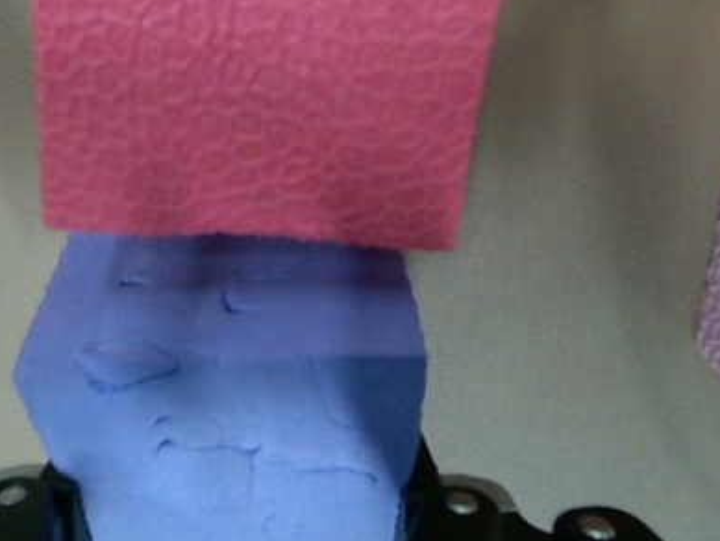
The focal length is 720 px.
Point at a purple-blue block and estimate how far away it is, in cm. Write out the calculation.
Position in the image: (223, 388)
Endpoints: (28, 410), (418, 415)
Apparent span = √((418 - 28)² + (415 - 410)²) = 390 px
Real span ≈ 6.1 cm
Distance from the camera = focal length × real span / apparent span = 720 × 6.1 / 390 = 11.3 cm
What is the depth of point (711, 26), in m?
0.15
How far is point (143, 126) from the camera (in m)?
0.09
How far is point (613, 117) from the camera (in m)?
0.16
